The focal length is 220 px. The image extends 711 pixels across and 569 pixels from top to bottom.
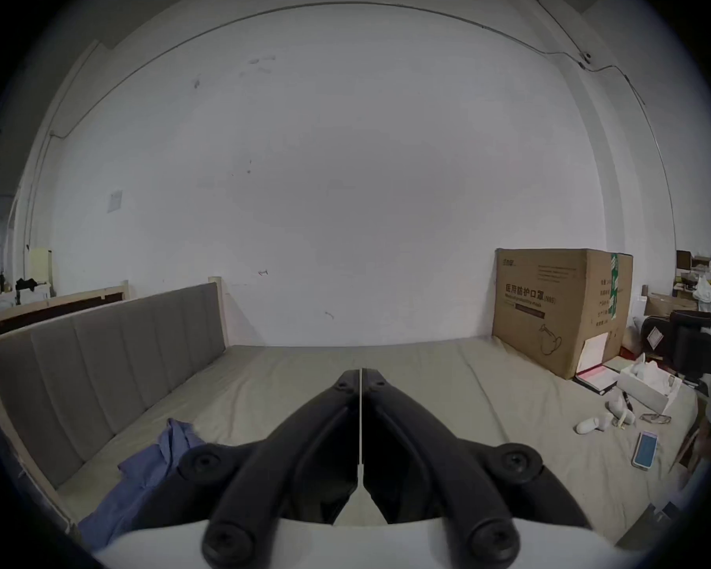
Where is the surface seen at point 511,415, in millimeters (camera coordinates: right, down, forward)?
(447, 381, 469)

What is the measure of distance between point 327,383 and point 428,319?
63.4 cm

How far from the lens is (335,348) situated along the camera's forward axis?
3.608 feet

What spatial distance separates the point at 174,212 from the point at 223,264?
0.510 metres

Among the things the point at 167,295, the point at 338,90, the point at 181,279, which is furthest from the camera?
the point at 181,279

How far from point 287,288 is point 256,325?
10.87 inches

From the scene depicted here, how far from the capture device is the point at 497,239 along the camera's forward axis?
1.076 m

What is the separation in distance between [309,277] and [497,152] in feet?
4.282

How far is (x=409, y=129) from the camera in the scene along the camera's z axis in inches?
39.25

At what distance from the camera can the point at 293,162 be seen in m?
1.014

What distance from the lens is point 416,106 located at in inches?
38.40

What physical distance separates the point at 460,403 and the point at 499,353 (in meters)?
0.468

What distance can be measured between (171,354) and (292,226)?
79.5cm

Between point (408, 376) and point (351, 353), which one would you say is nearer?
point (408, 376)

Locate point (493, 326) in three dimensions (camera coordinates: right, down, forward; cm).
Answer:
(80.5, 24.8, 113.5)

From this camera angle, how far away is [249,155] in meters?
1.000

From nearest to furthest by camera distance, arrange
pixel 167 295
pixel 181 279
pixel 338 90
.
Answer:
pixel 167 295 → pixel 338 90 → pixel 181 279

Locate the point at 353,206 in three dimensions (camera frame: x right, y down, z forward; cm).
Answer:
(-0.9, -38.3, 104.9)

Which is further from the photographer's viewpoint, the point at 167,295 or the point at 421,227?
the point at 421,227

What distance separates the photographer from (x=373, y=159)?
1020 millimetres

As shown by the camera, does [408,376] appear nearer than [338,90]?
Yes

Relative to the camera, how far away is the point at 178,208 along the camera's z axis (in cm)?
102.2

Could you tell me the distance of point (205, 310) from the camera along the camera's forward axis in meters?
0.905
